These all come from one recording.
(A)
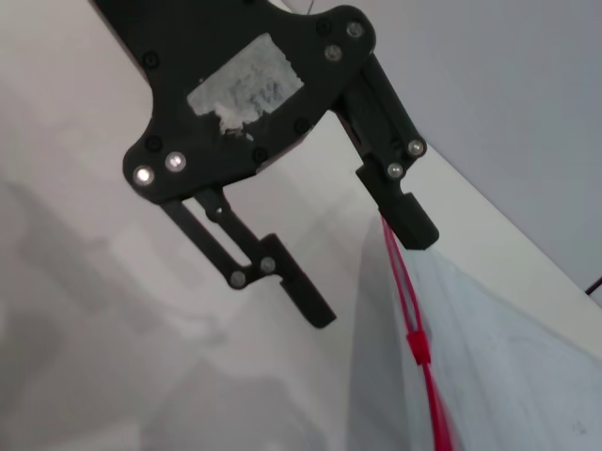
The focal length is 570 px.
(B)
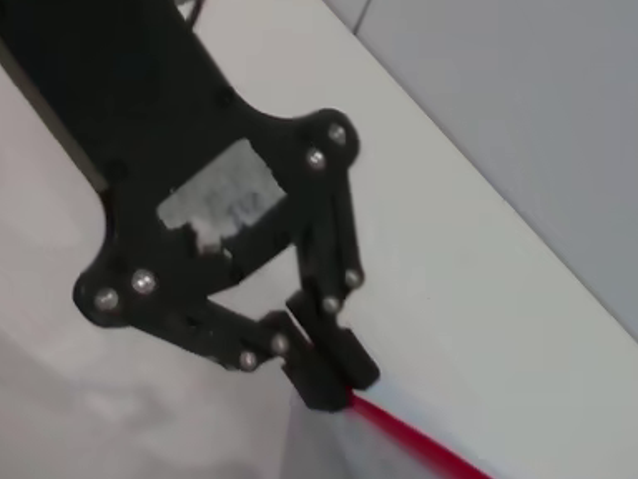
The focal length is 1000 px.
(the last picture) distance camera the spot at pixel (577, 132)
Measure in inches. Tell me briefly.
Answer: I'd say 20 in.
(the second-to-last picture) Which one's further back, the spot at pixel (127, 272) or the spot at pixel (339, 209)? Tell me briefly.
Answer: The spot at pixel (339, 209) lies farther out.
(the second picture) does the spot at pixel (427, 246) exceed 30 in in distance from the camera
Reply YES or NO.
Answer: NO
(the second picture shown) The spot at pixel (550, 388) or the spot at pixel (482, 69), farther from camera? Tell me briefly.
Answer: The spot at pixel (482, 69) is deeper.
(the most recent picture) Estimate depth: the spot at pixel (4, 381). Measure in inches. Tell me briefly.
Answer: I'd say 14 in.
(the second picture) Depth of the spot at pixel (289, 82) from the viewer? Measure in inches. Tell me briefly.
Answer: 22 in or so.
